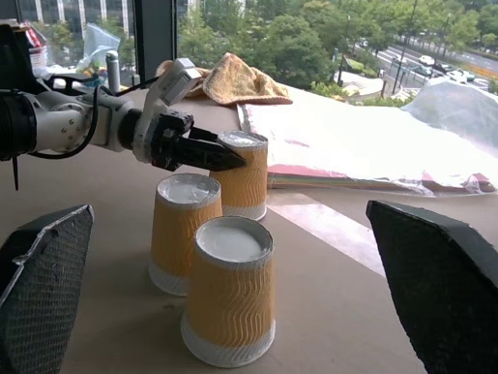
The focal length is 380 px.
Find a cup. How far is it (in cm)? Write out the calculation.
Pixel: (228, 319)
Opposite edges: (222, 366), (243, 218)
Size in the image = sqrt((243 - 222)^2 + (366 - 218)^2) = 149 px
Physical size ≈ 10.0 cm
Distance = focal length * physical size / size in the image = 380 * 10.0 / 149 = 25.5 cm
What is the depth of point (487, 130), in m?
0.507
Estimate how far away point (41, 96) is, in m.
0.380
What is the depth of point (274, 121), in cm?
60.8
